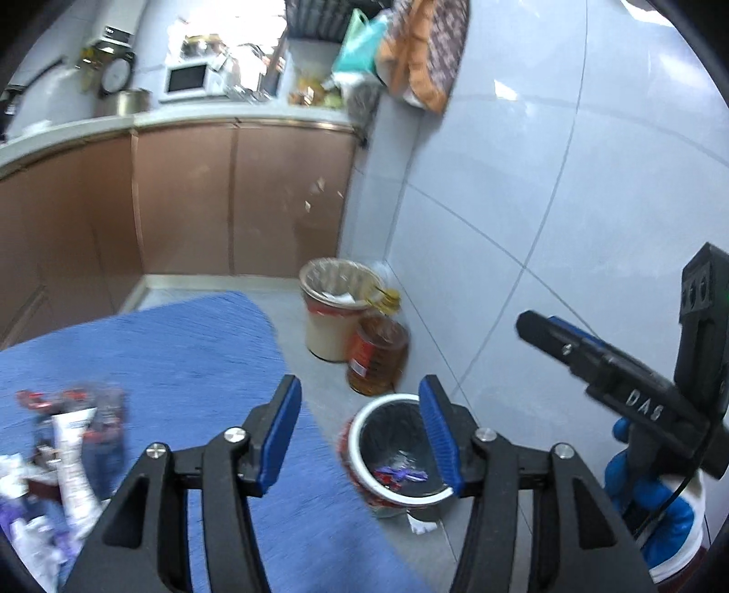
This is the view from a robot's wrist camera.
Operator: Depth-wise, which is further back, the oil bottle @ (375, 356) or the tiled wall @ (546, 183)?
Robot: oil bottle
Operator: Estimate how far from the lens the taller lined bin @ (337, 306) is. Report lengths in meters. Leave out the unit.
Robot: 0.793
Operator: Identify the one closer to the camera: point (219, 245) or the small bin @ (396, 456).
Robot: small bin @ (396, 456)
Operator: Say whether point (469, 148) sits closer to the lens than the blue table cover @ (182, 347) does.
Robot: No.
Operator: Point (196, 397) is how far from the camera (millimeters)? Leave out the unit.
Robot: 260
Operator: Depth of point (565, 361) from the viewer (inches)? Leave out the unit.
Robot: 4.7
